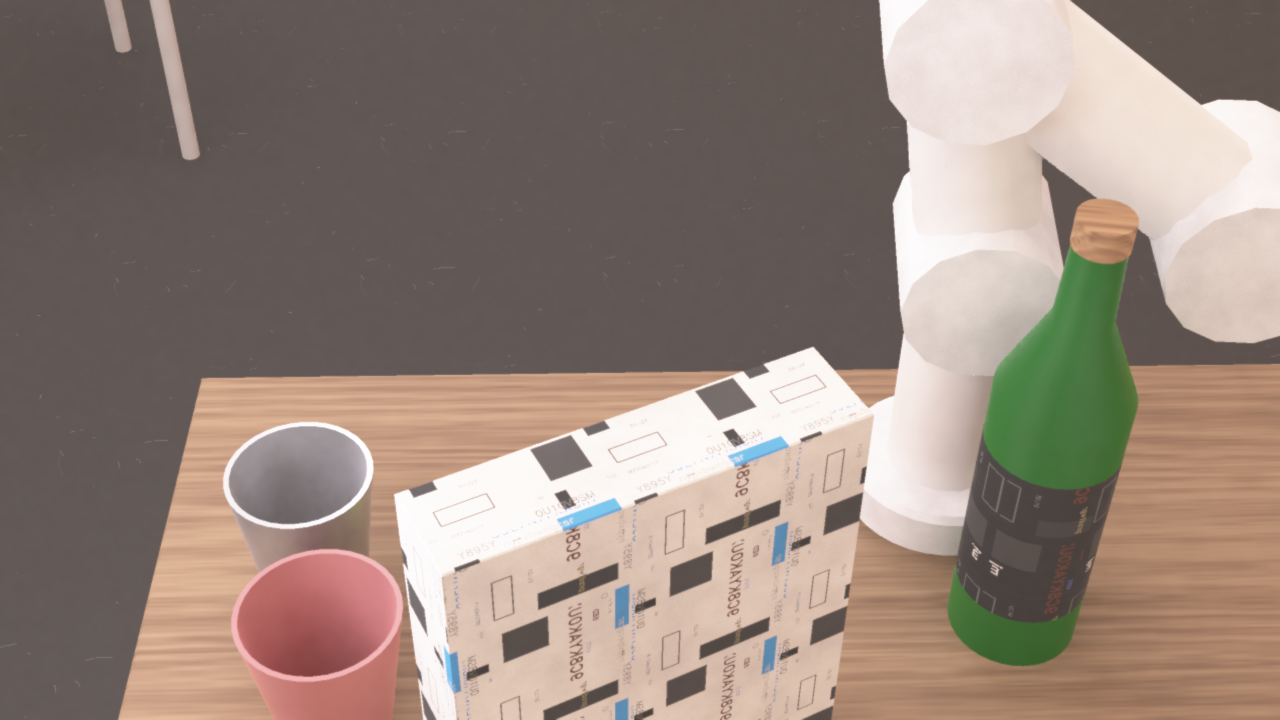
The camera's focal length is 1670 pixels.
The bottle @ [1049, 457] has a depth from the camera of 87.1 centimetres.
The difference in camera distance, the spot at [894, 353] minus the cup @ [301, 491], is 139.9 centimetres.
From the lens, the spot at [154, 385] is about 235.1 centimetres away.
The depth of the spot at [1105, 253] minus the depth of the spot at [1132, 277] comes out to -174.1 centimetres.
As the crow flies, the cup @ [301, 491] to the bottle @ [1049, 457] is 44.3 centimetres.
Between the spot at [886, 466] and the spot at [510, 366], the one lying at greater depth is the spot at [510, 366].
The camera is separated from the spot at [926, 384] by 99.3 centimetres.
